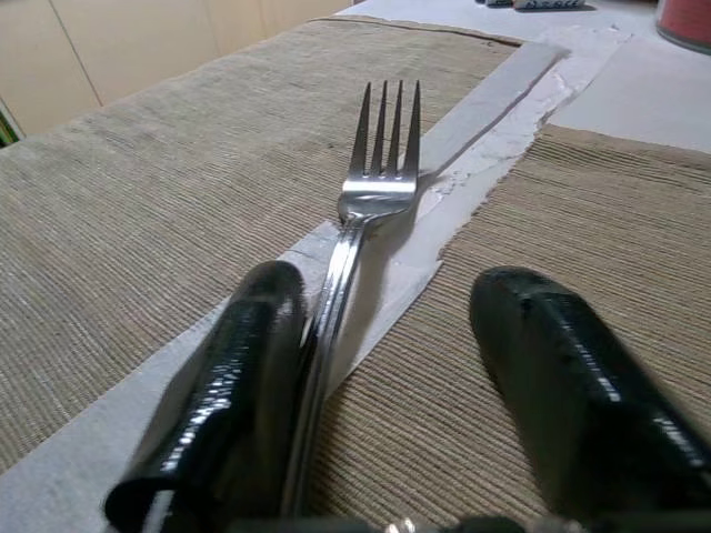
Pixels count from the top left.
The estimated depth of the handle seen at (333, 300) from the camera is 4.4 inches.
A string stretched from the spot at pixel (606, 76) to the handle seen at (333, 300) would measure 7.5 inches.
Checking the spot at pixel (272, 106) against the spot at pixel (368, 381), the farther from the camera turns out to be the spot at pixel (272, 106).
